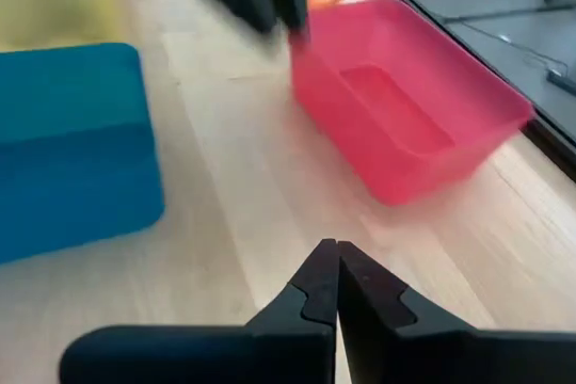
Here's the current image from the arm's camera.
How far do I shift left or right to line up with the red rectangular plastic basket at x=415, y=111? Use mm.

From here, 98 millimetres to the right.

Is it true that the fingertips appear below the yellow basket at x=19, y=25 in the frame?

Yes.

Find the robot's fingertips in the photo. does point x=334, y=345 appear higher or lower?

Point x=334, y=345 is lower in the photo.

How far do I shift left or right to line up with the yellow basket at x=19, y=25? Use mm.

From here, 269 millimetres to the left.

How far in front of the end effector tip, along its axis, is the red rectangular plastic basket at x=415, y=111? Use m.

That'd be 0.257 metres.

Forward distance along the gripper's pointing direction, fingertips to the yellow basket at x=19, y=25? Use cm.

Around 24.6 centimetres forward.

